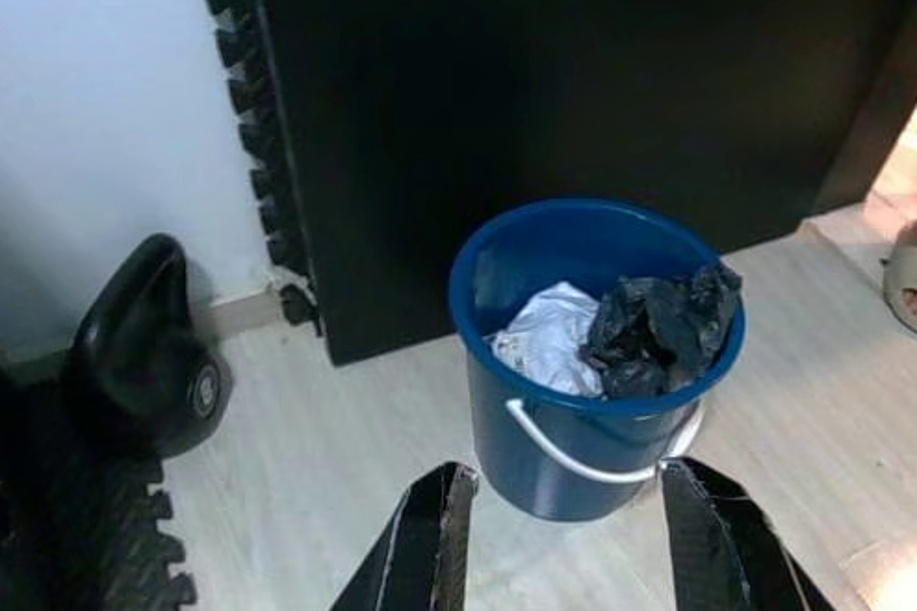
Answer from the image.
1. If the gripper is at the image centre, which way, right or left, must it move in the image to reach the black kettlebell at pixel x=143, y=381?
Left.
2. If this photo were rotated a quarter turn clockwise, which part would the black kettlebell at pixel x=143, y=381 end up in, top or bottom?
Top.
